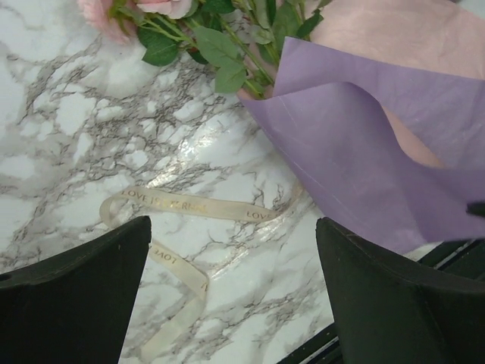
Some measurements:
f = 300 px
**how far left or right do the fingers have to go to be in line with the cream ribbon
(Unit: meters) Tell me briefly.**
0.11 m left, roughly.

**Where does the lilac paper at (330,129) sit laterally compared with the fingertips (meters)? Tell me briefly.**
My estimate is 0.10 m right.

